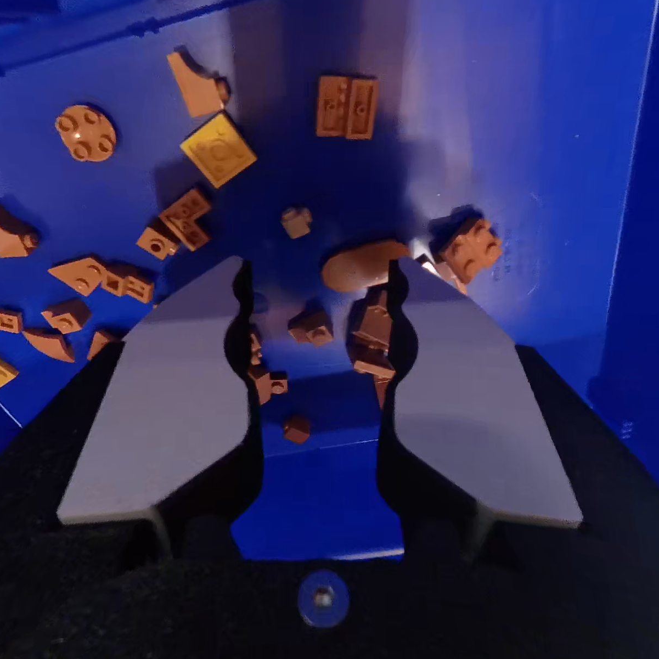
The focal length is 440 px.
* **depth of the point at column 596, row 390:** 7.8 inches
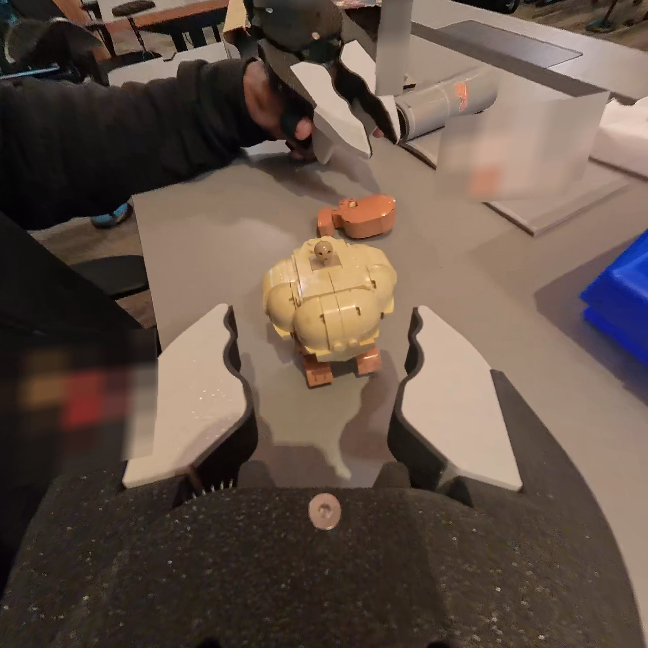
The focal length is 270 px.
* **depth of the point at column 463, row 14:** 22.3 inches
